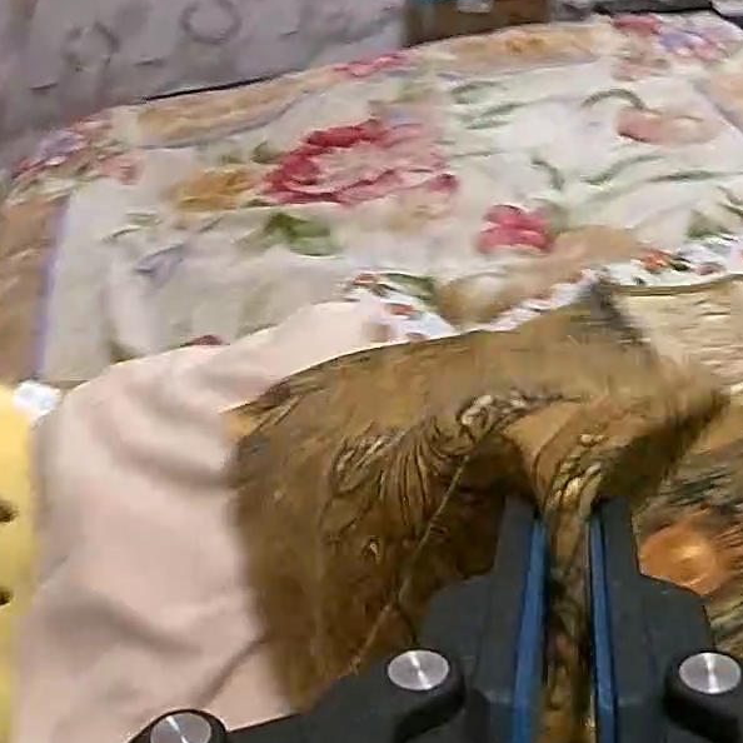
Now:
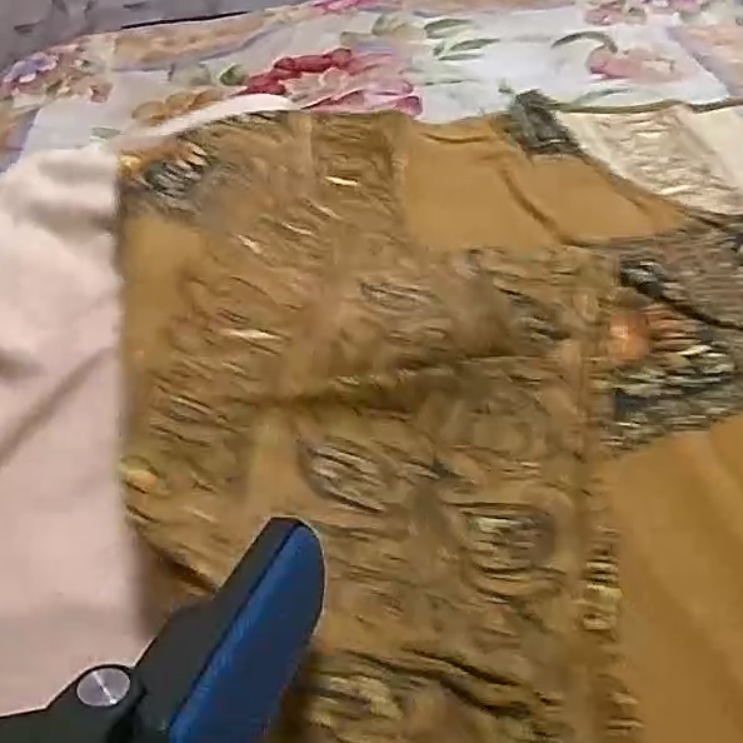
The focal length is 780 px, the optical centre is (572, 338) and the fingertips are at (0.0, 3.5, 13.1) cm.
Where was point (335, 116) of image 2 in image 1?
[425, 339]
